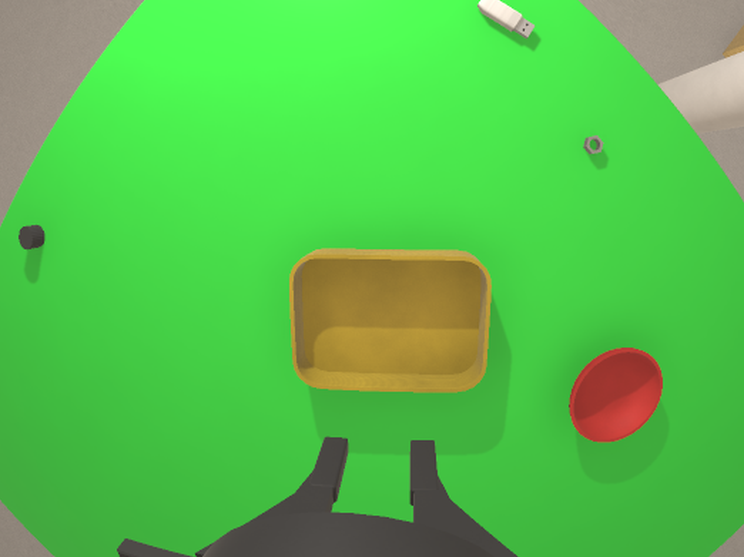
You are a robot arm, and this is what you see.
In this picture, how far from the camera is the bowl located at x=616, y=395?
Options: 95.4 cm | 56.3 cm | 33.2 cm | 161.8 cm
33.2 cm
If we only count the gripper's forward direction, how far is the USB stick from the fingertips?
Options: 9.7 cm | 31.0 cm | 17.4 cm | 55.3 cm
17.4 cm
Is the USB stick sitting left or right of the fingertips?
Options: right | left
right
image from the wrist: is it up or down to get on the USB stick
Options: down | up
up
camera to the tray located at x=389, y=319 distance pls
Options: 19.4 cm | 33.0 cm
33.0 cm
